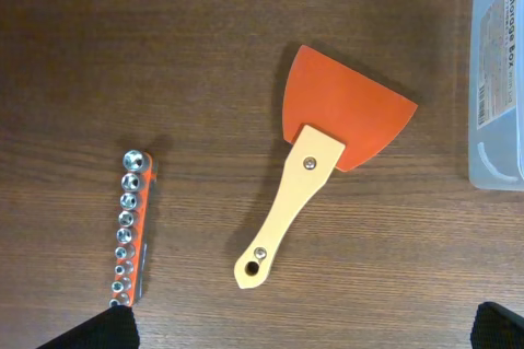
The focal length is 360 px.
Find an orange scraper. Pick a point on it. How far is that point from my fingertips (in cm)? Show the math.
Where the fingertips would meet: pixel (304, 323), depth ≈ 9.5 cm
Orange scraper: pixel (346, 115), depth ≈ 26.4 cm
Ahead = object depth − fingertip depth = 26.4 − 9.5 = 16.9 cm
Right of the fingertips ≈ 3.0 cm
Down from the fingertips ≈ -9.5 cm
Straight-line distance = √(ahead² + right² + down²) = √(16.9² + 3.0² + (-9.5)²) = 19.6 cm
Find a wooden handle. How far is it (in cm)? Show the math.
Location: (317, 151)
Opposite edges: (241, 288), (325, 135)
Apparent span = √((325 − 241)² + (288 − 135)²) = 175 px
Physical span ≈ 12.8 cm
Depth = focal length × physical span / apparent span = 360 × 12.8 / 175 = 26.3 cm
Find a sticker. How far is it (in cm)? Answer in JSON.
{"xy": [495, 82], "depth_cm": 21.5}
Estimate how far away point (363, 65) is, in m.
0.28
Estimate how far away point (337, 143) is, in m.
0.26
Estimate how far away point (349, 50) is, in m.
0.28
